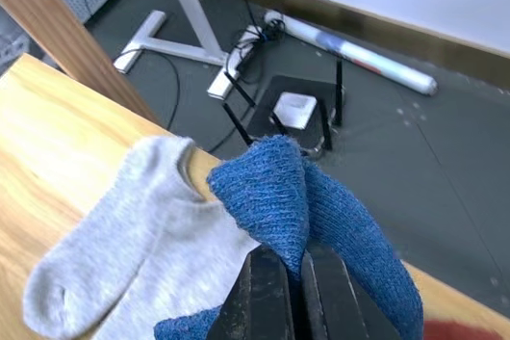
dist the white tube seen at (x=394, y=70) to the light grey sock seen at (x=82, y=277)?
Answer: 99.4 centimeters
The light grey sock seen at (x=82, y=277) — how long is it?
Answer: 18.8 centimeters
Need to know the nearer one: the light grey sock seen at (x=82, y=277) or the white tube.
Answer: the light grey sock
